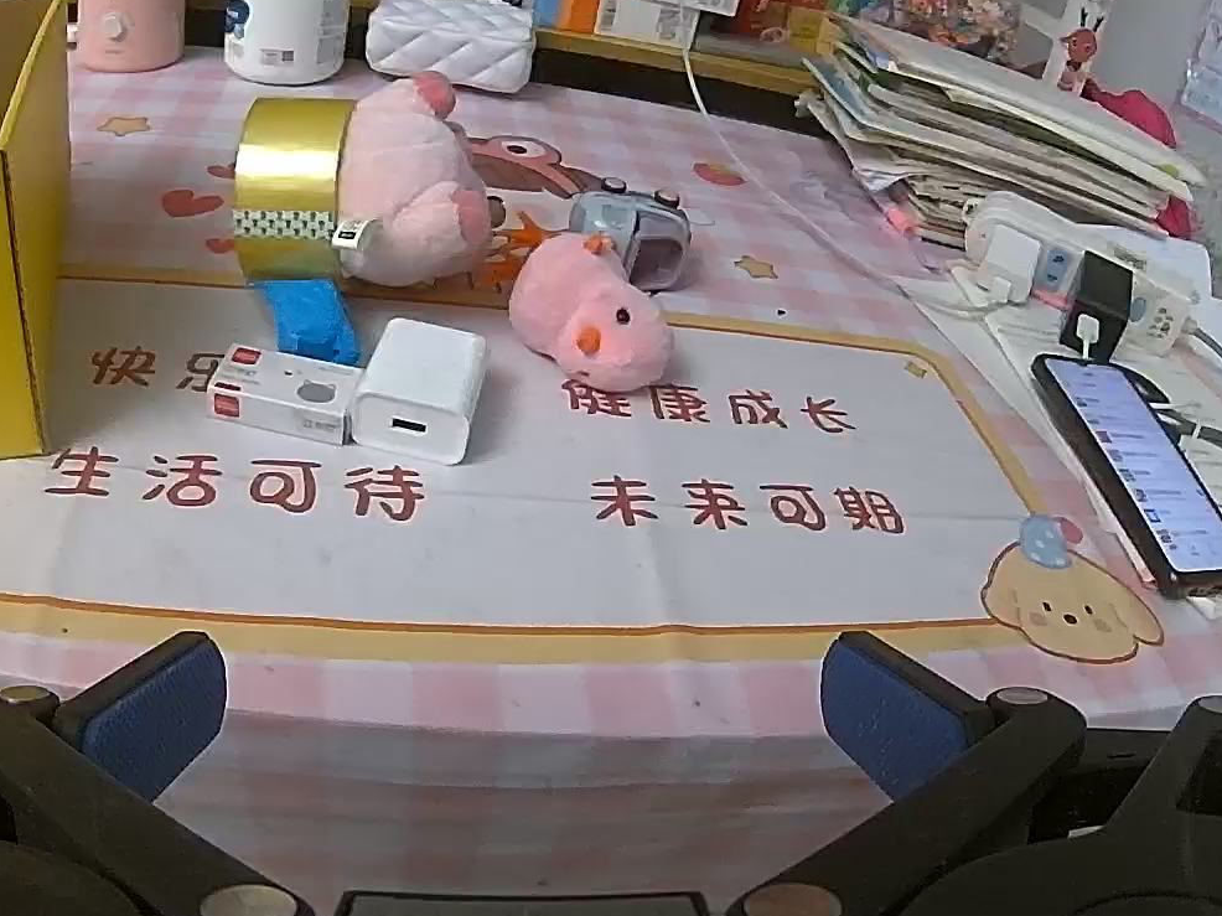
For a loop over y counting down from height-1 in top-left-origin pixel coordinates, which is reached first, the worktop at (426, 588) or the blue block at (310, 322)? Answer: the worktop
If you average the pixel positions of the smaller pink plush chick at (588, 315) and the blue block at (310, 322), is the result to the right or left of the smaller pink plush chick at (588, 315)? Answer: left
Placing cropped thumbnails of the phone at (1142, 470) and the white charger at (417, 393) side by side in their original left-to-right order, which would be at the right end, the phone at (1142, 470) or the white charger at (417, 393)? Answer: the phone
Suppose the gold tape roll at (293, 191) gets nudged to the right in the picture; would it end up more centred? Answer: yes
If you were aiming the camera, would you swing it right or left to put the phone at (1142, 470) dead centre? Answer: right
